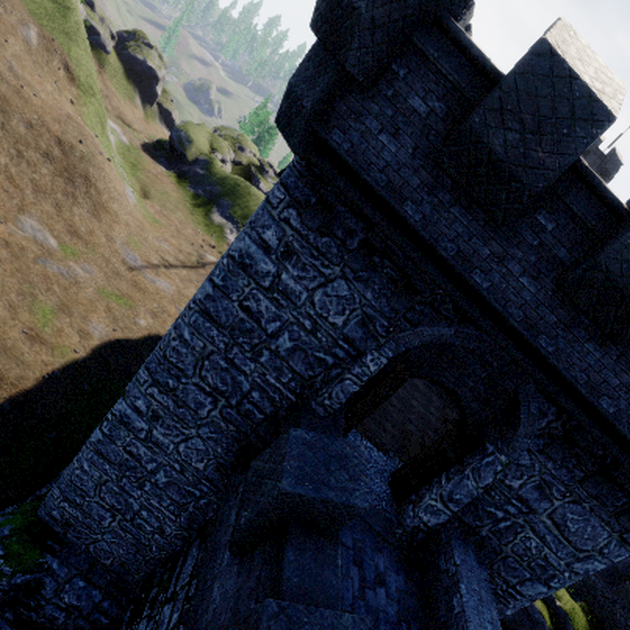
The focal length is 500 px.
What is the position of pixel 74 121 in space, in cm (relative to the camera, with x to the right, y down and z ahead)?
(-1384, -1088, 3121)

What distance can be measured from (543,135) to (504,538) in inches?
300

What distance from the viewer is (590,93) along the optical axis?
6.38m

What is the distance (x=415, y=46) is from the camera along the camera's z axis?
23.5 feet

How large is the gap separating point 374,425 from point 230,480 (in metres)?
4.24

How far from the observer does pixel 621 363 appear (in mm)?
7671

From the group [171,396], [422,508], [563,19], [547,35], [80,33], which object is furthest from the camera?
[80,33]

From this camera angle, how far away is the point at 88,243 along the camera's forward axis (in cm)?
2719

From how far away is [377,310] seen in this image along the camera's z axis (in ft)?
29.4

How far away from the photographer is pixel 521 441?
8906 millimetres

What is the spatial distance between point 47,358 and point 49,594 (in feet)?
32.3

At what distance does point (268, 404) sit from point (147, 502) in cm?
462

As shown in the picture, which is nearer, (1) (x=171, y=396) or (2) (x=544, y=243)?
(2) (x=544, y=243)

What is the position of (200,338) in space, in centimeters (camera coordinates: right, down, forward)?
(-227, 53, 1009)

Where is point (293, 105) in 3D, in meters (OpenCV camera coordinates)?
(-0.31, -3.07, 8.03)

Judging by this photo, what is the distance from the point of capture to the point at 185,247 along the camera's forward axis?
1372 inches

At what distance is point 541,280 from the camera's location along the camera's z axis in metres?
7.63

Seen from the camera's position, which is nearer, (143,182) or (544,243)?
(544,243)

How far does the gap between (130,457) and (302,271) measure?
639cm

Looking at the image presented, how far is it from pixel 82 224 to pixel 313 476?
2494 cm

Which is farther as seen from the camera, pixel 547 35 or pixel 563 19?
pixel 563 19

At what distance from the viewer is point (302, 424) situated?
913 centimetres

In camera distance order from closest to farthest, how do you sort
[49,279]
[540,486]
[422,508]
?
[540,486], [422,508], [49,279]
